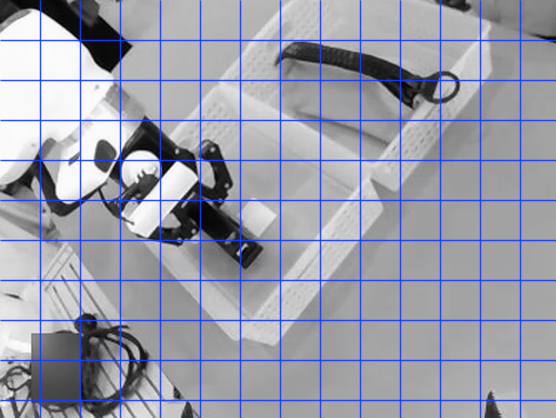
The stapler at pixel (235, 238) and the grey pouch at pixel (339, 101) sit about 201 millimeters from each other.
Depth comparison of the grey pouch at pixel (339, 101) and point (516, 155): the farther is the grey pouch at pixel (339, 101).
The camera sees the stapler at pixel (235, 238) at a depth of 605 millimeters.
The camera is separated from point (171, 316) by 663 millimeters.
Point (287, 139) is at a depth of 654 millimeters.
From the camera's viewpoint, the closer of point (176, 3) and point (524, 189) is point (524, 189).
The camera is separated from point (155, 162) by 510 millimeters.
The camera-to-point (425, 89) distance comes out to 525 millimeters.
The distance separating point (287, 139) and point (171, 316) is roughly 262 millimeters.
